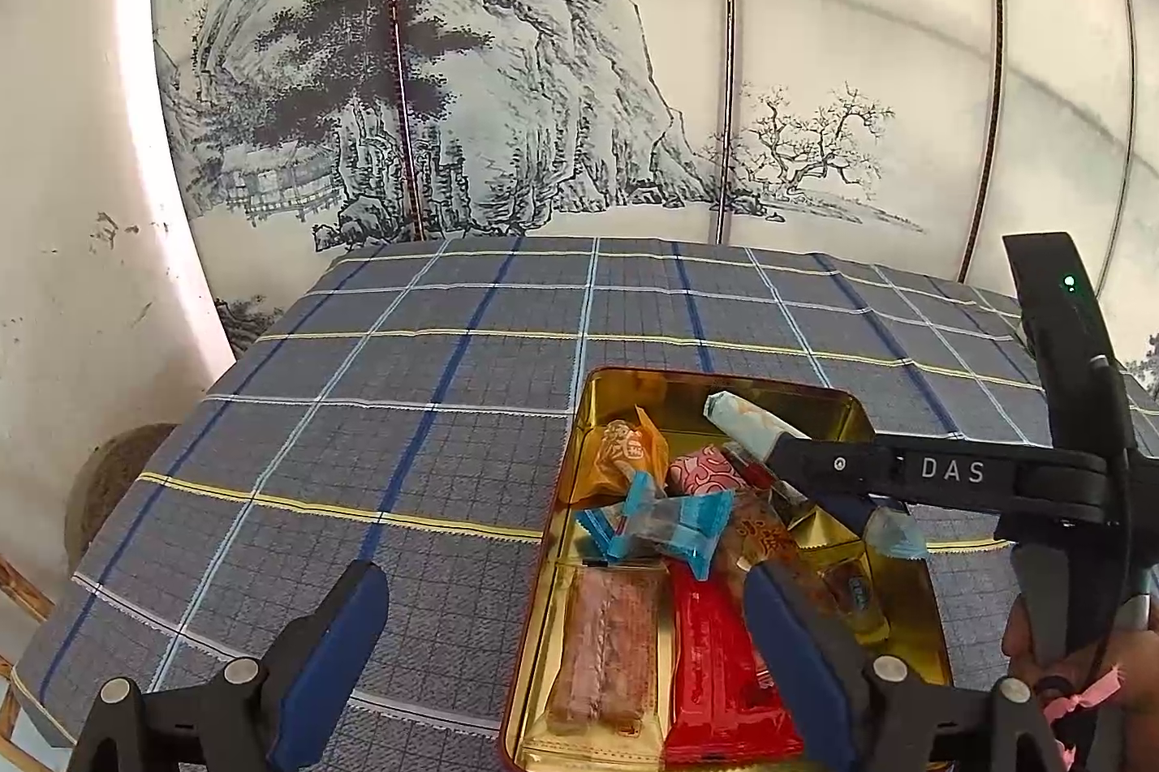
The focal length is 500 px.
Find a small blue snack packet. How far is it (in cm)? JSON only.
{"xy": [684, 525], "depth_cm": 21.8}
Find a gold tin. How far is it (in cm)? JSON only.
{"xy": [671, 397], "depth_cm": 31.1}
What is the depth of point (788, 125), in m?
0.620
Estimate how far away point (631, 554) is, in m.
0.237
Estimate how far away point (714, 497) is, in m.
0.221
